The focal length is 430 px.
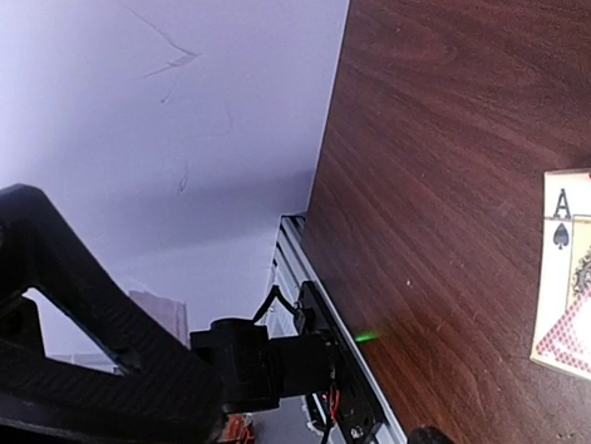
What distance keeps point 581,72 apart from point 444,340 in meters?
0.192

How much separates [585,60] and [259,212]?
1.469 feet

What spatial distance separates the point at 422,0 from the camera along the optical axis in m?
0.284

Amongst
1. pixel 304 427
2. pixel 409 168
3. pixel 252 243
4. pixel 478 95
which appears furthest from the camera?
pixel 252 243

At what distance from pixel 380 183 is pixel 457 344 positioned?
0.150 meters

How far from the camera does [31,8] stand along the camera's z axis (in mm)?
346

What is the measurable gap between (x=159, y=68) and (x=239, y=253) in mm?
278

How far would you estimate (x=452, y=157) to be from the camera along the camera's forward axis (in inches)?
10.65

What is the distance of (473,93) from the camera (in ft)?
0.809

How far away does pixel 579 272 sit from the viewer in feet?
0.525

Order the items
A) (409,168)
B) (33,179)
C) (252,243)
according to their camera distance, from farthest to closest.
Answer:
(252,243)
(33,179)
(409,168)

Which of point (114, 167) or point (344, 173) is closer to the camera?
point (344, 173)

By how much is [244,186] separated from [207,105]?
118 mm

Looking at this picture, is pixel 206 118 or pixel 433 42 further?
pixel 206 118

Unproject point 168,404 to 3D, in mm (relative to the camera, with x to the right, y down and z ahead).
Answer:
(-20, 30, 62)

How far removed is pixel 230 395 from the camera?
13.41 inches

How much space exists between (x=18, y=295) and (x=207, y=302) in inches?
21.80

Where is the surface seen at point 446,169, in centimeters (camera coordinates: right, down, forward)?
(10.3, -3.5, 27.8)

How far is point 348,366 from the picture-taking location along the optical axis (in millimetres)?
387

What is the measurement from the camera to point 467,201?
0.259 meters

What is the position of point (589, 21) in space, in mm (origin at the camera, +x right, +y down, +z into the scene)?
(147, -98, 161)

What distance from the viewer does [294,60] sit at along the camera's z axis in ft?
1.502
